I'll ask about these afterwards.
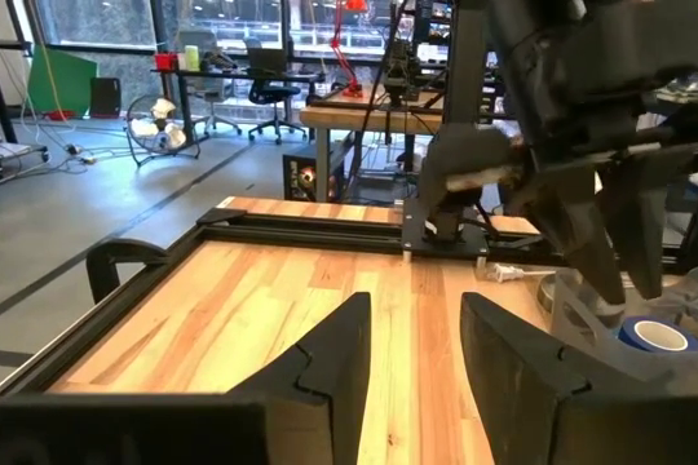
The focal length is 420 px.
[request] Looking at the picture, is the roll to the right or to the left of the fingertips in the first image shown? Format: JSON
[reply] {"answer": "right"}
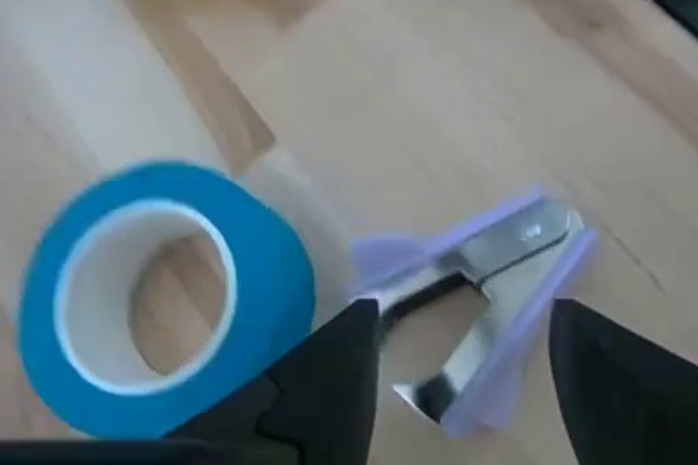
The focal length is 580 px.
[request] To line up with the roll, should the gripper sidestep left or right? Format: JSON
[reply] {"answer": "left"}
